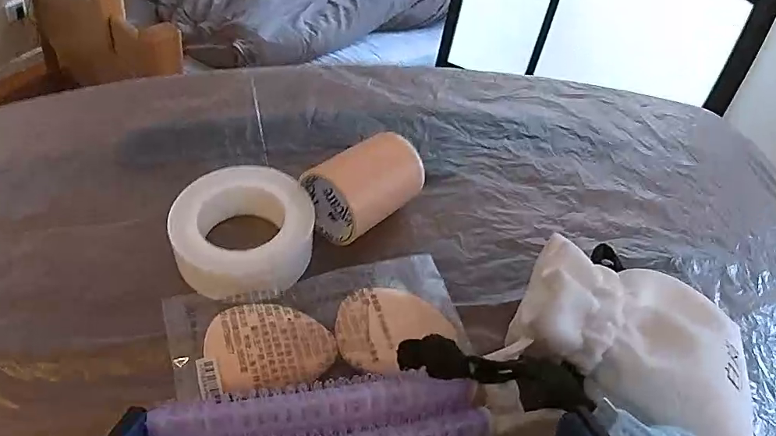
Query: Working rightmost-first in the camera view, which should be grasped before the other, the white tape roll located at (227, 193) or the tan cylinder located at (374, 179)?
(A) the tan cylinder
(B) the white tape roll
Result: (A) the tan cylinder
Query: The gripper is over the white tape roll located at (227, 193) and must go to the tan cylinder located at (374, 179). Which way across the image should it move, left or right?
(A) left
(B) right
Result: (B) right
